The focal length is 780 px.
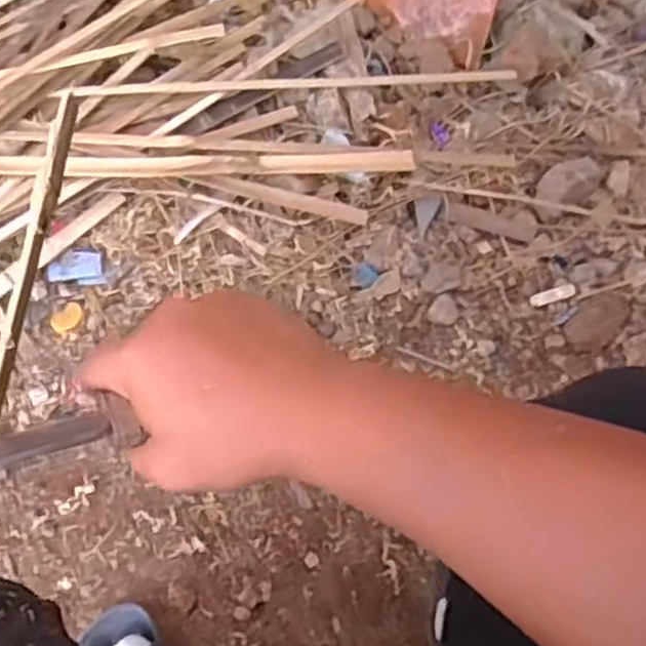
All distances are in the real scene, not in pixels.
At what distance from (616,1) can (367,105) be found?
45.8 centimetres

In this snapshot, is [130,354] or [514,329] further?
[514,329]

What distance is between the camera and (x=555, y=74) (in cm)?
101.3

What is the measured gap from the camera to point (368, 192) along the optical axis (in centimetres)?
93.8

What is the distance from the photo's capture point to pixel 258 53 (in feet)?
3.205

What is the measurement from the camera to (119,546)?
0.782 metres

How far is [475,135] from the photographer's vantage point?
978mm

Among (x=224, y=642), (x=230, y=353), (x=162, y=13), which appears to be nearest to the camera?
(x=230, y=353)

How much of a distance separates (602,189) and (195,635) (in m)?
0.711

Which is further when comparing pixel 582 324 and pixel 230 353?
pixel 582 324

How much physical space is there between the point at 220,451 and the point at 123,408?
52 millimetres

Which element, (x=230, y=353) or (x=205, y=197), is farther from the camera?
(x=205, y=197)

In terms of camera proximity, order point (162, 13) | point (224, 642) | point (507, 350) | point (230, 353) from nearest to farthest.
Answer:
point (230, 353) → point (224, 642) → point (507, 350) → point (162, 13)

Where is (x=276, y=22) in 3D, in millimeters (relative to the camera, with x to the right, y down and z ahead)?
(-62, -401, 1024)

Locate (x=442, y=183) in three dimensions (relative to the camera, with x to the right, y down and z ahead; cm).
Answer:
(14.3, -16.8, 94.0)

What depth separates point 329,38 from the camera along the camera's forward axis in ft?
3.269

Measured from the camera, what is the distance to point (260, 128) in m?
0.952

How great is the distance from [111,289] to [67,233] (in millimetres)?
90

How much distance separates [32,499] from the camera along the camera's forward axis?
31.68 inches

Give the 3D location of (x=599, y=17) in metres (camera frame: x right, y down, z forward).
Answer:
(0.391, -0.433, 1.120)

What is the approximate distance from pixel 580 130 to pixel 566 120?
0.022 metres

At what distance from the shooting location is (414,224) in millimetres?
956

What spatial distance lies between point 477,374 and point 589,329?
14.7cm
